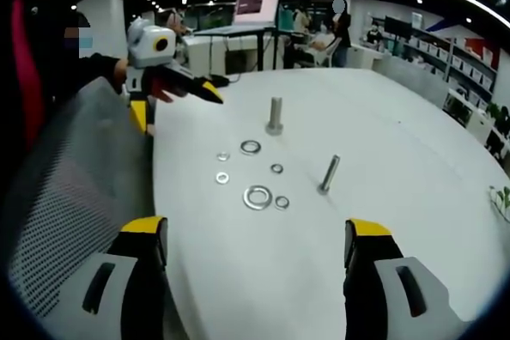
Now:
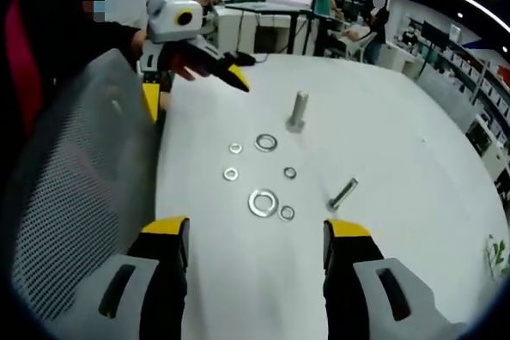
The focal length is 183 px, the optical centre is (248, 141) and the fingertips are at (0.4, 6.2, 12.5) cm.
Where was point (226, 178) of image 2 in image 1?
[218, 182]
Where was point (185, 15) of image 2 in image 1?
[161, 42]
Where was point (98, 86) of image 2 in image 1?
[90, 108]
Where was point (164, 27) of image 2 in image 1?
[144, 53]
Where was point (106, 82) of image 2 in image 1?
[97, 105]
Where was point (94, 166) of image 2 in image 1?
[92, 181]
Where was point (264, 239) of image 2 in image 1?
[265, 228]
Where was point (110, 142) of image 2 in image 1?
[105, 160]
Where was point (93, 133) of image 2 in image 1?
[88, 151]
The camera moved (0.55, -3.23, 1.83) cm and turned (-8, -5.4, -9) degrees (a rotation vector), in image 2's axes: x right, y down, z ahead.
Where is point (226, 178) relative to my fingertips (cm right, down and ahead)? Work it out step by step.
Same point in image 1: (218, 182)
Lens distortion: small
Without the rotation = (218, 182) rotated by (8, 5.4, 9) degrees = (232, 152)
Disparity in y = 152 − 178 = -26 px
Pixels from centre = 152 − 141 = 11 px
Depth = (focal length × move down − pixels from centre × move ahead) ÷ disparity = (183 × (-3.23) − 11 × 1.83) ÷ (-26) = (-591.09 − 20.13) ÷ (-26) = -611.22 ÷ (-26) = 23.5 cm
Right of the camera ≈ -3.0 cm
Down from the camera ≈ 4.8 cm
From the fingertips = (right, down, depth) − fingertips = (-3.0, 4.8, 23.5) − (0.4, 6.2, 12.5) = (-3.4, -1.4, 11.0) cm
Would the fingertips close on that exact spot? no
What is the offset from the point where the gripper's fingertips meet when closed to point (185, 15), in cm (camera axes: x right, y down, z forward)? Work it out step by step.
Same point in image 1: (161, 42)
Lens distortion: noticeable, but triangulation still works here
Without the rotation = (161, 42) rotated by (8, 5.4, 9) degrees = (193, -2)
Disparity in y = -2 − 15 = -17 px
Pixels from centre = -2 − 141 = -143 px
Depth = (focal length × move down − pixels from centre × move ahead) ÷ disparity = (183 × (-3.23) − (-143) × 1.83) ÷ (-17) = (-591.09 − (-261.69)) ÷ (-17) = -329.4 ÷ (-17) = 19.4 cm
Right of the camera ≈ -8.7 cm
Down from the camera ≈ -17.2 cm
From the fingertips = (right, down, depth) − fingertips = (-8.7, -17.2, 19.4) − (0.4, 6.2, 12.5) = (-9.1, -23.4, 6.9) cm
Would the fingertips close on that exact spot? no
